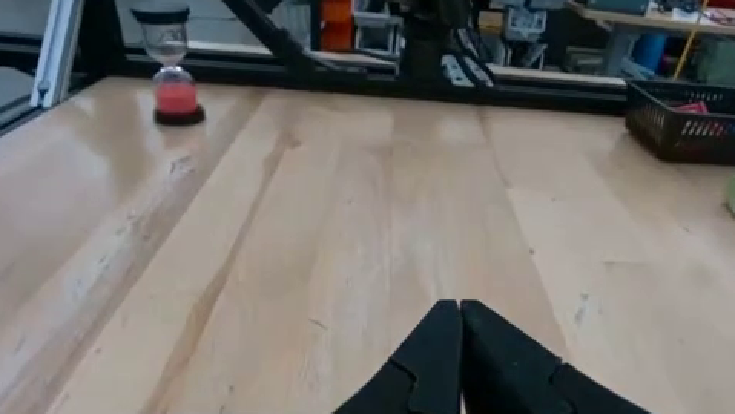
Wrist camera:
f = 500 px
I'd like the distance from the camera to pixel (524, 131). 518 mm from the camera.
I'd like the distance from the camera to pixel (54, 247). 307 mm from the camera.
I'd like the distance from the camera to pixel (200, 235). 325 mm from the camera.
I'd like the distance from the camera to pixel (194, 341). 245 mm from the camera.
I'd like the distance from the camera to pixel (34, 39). 610 mm from the camera.
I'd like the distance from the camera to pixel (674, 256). 325 mm from the camera.
